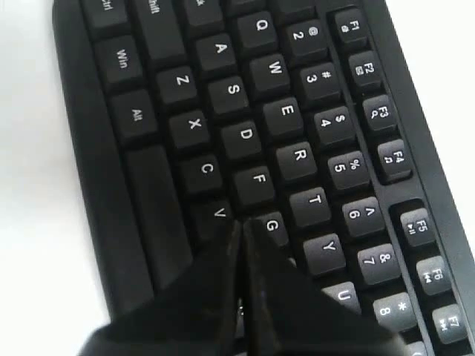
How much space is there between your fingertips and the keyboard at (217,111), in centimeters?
approx. 6.1 centimeters
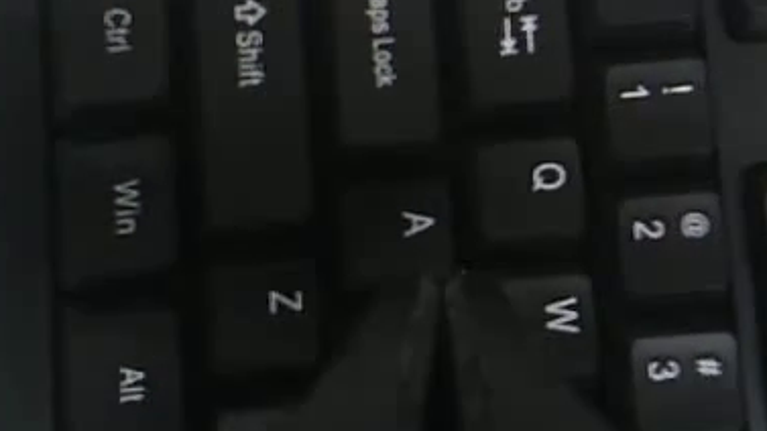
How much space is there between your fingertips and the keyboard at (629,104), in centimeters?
approx. 4.9 centimeters
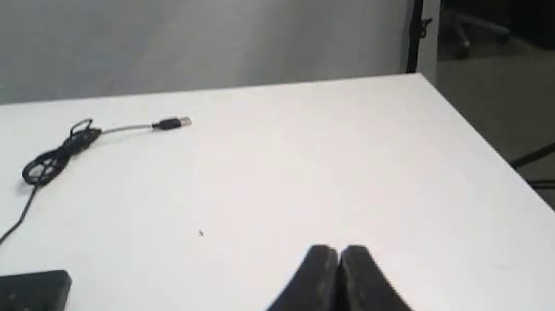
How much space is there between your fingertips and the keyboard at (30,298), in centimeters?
approx. 27.2 centimeters
